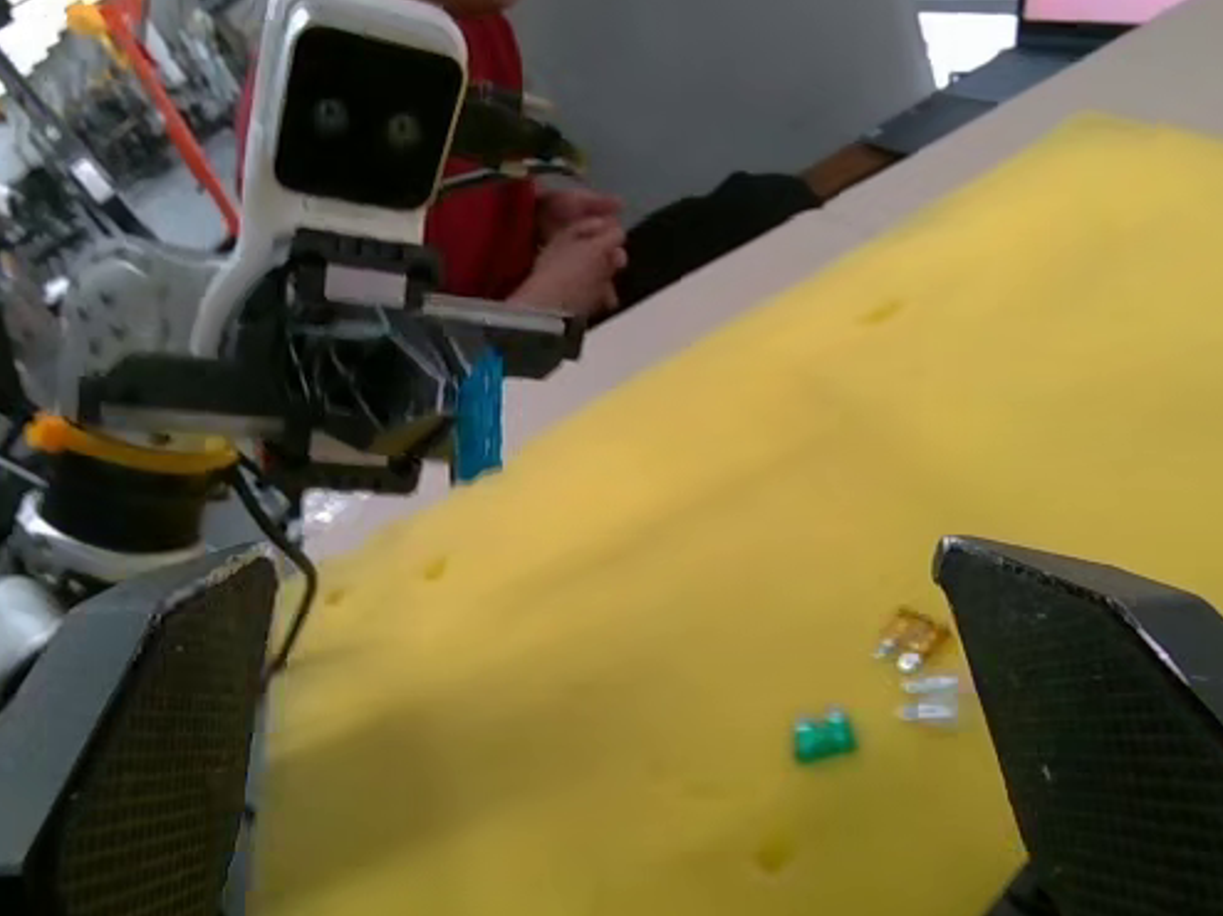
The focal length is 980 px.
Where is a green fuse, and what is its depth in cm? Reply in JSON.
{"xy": [828, 736], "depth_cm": 28.7}
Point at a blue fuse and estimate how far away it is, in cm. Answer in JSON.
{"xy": [481, 394], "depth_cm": 15.4}
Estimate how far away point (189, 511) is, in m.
0.357
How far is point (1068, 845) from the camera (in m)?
0.081
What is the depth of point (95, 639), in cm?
7.1
